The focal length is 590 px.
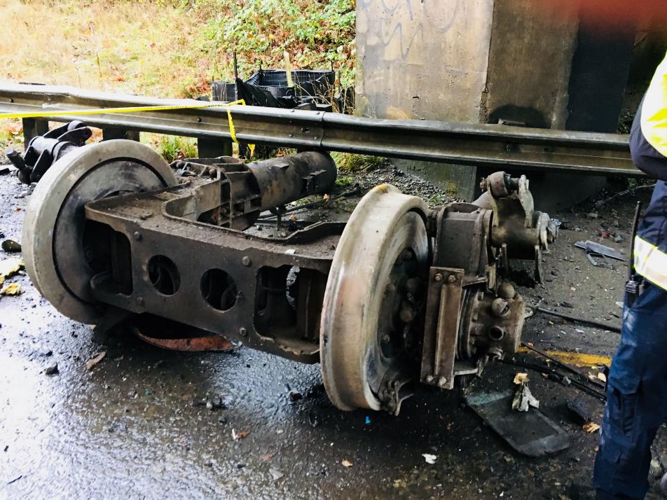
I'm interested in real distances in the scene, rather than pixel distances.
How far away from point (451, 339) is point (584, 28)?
3493 mm

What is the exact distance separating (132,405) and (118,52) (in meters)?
11.3

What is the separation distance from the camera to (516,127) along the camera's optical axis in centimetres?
457

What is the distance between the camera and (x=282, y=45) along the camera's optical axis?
10.5 metres

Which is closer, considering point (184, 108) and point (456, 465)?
point (456, 465)

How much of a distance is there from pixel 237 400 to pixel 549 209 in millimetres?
3430

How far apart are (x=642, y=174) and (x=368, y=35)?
317 cm

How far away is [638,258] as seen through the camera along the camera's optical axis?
216 centimetres

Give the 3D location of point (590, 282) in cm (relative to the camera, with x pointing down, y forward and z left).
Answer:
(23, 416, -182)

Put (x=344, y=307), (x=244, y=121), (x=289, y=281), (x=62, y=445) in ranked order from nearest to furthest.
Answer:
(x=344, y=307)
(x=62, y=445)
(x=289, y=281)
(x=244, y=121)

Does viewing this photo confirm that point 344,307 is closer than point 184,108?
Yes

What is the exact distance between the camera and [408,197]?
8.43 ft

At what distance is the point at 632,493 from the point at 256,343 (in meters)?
1.65

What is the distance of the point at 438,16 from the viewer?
16.8 feet

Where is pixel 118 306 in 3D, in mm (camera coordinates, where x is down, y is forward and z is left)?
(307, 3191, 1172)

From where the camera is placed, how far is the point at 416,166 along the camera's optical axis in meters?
5.92

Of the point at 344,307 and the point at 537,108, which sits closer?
the point at 344,307

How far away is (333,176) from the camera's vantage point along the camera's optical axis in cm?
517

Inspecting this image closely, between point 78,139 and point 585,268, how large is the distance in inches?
154

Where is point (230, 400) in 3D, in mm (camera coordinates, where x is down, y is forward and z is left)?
(766, 2989, 527)

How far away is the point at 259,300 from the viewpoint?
9.06 ft

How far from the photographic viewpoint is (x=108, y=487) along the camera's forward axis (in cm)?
243

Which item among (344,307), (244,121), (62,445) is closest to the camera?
(344,307)
